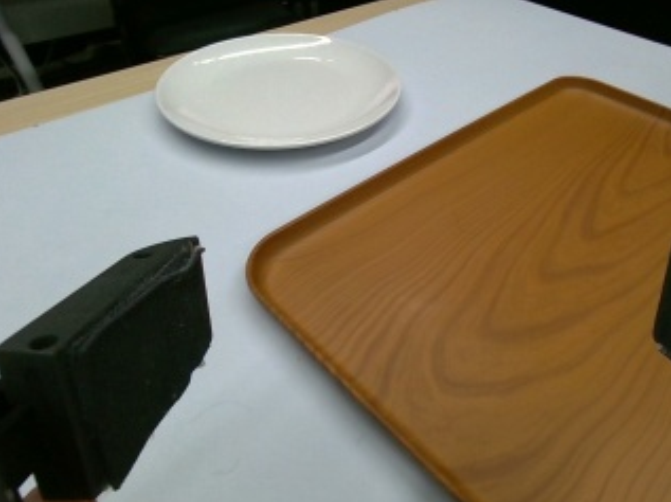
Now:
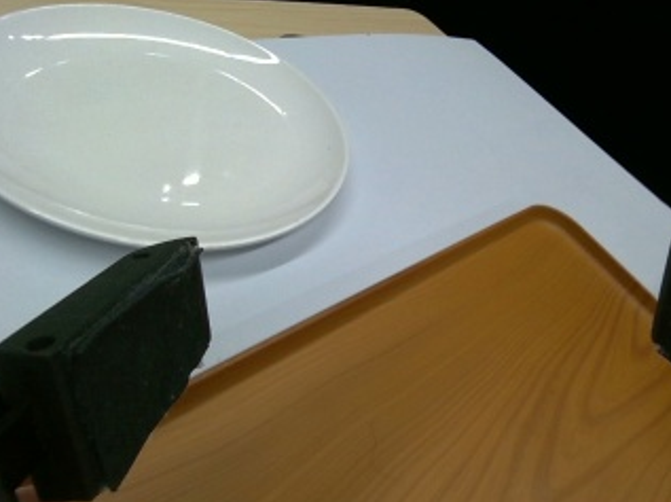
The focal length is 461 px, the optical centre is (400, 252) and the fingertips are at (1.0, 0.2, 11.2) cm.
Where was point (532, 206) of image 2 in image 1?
[555, 79]
